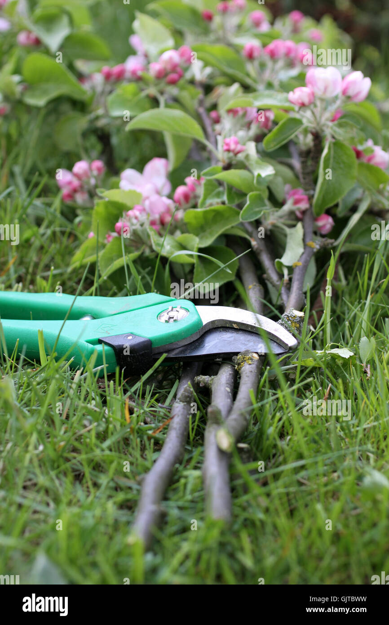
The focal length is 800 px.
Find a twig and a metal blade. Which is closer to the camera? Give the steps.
Twig: pixel (166, 458), depth: about 30.8 cm
Metal blade: pixel (222, 345), depth: about 34.9 cm
Compare the depths: 30.8 < 34.9
Closer: twig
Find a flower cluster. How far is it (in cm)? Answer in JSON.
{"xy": [80, 181], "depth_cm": 46.8}
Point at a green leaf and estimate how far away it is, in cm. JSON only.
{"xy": [168, 123], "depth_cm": 43.4}
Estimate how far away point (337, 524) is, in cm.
29.1
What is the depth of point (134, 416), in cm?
33.3
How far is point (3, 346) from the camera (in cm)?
35.5
